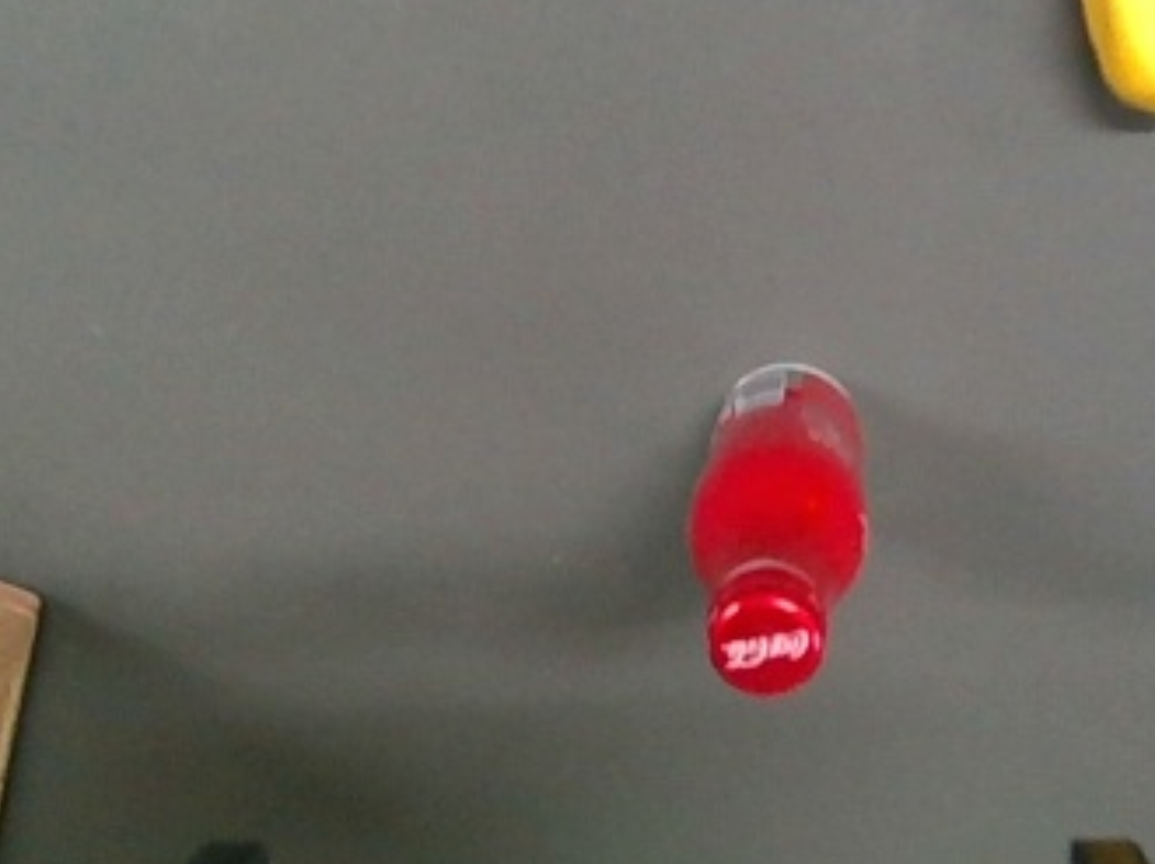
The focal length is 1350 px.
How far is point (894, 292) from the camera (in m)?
0.482
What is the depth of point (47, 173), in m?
0.481
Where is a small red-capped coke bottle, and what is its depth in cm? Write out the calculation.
Pixel: (775, 526)
Opposite edges: (691, 529), (866, 529)
Apparent size = 866 − 691 = 175 px
Physical size ≈ 4.9 cm
Depth = focal length × physical size / apparent size = 1350 × 4.9 / 175 = 37.8 cm
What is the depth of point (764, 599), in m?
0.314
